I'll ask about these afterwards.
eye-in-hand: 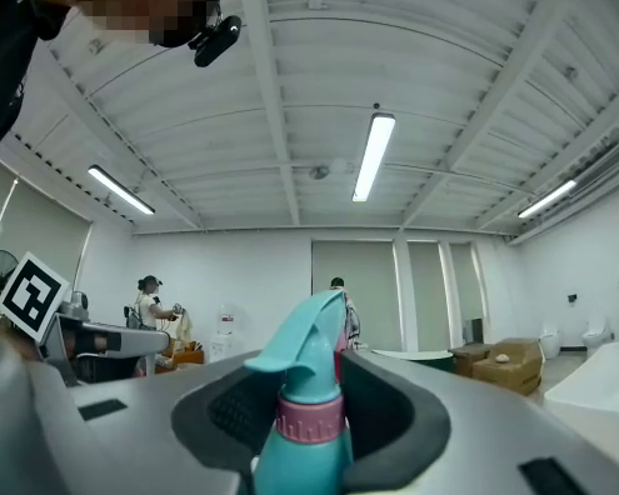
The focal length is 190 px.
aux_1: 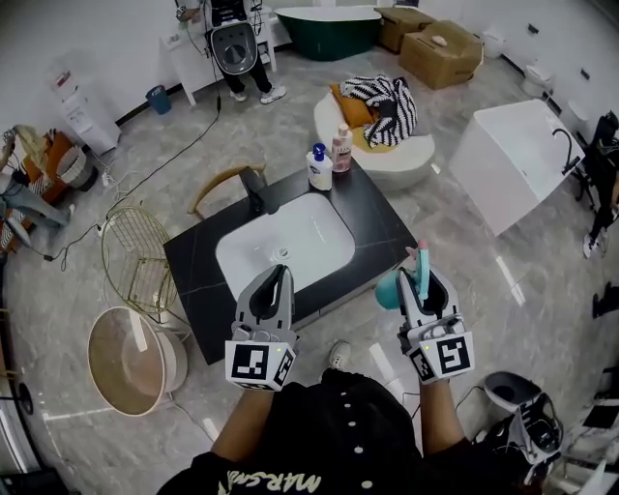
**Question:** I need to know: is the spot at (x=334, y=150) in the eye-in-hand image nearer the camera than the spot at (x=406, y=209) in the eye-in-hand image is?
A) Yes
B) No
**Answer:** A

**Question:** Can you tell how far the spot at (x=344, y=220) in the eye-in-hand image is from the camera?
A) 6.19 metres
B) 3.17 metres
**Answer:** B

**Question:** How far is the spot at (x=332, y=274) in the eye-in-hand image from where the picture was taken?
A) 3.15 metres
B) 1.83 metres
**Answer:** A

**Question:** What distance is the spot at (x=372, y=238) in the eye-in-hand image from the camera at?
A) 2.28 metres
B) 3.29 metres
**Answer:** B

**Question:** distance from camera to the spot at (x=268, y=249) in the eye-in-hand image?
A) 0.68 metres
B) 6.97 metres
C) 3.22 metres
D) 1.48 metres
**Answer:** C

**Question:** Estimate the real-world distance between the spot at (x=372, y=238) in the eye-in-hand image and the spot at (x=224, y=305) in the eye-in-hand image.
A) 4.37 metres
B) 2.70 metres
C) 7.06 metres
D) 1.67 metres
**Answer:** B

